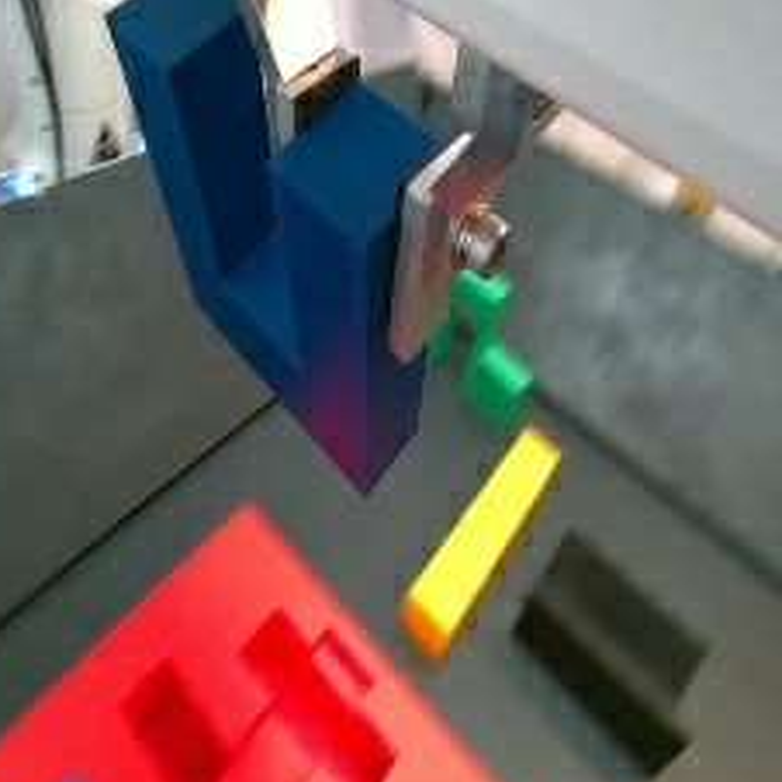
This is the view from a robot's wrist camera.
In this picture, the red board at (240, 690) is positioned, with respect to the yellow bar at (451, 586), to the left.
For the red board at (240, 690) to get to the green block at (496, 382), it must be dragged across the image to the right.
Pushing the green block at (496, 382) to the red board at (240, 690) moves it, in depth from the camera, closer
In this shot, the vertical image direction of the green block at (496, 382) with respect to the red board at (240, 690) is up.
